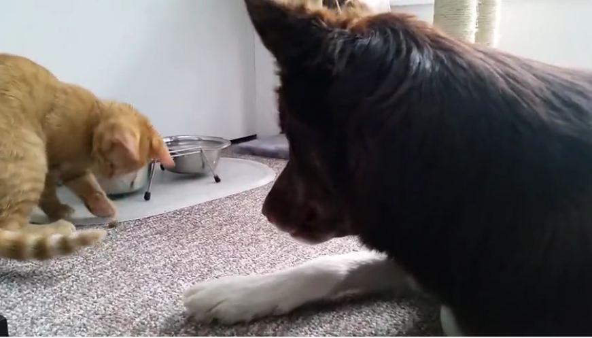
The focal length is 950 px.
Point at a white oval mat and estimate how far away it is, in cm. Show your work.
Position in the image: (174, 192)
Edge pixels: (31, 221), (274, 172)
Span in pixels = sqrt((274 - 31)**2 + (221 - 172)**2) = 248 px
True span ~ 50.0 cm
Distance = focal length * true span / span in pixels = 950 * 50.0 / 248 = 191.5 cm
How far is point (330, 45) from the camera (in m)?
1.138
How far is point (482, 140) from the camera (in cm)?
110.2
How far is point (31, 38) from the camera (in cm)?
192.8
